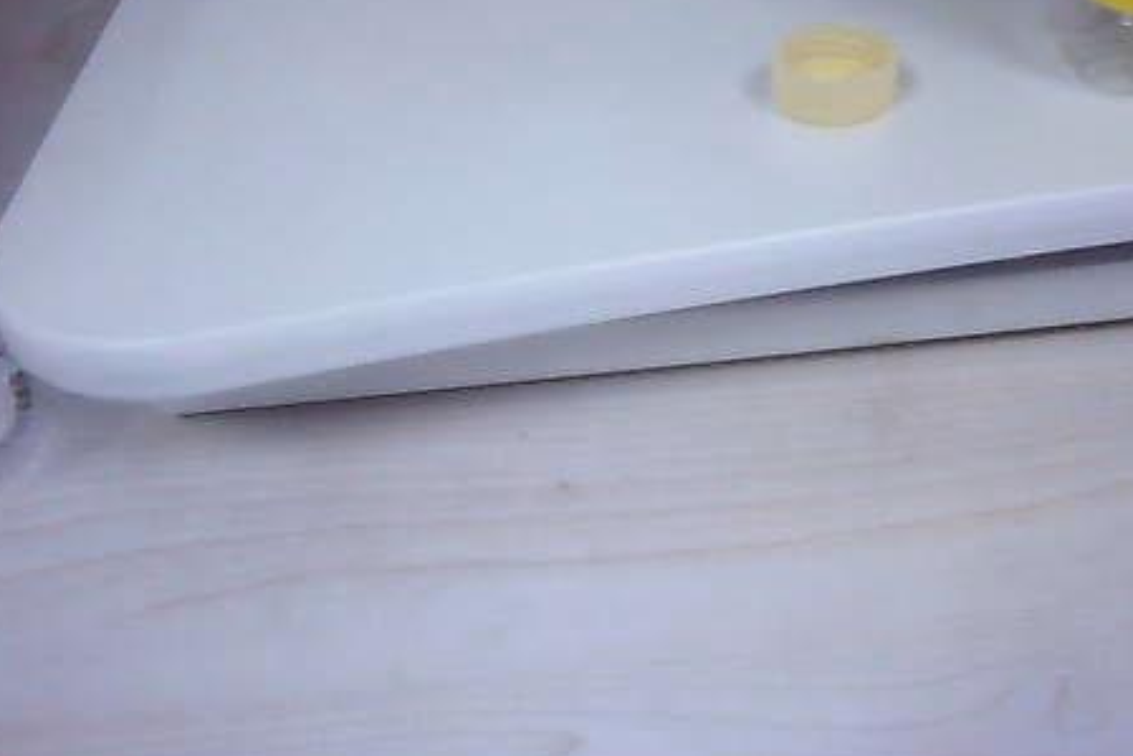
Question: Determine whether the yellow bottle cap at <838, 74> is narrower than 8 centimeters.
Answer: Yes.

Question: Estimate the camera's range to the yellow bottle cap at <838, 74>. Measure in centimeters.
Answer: 30

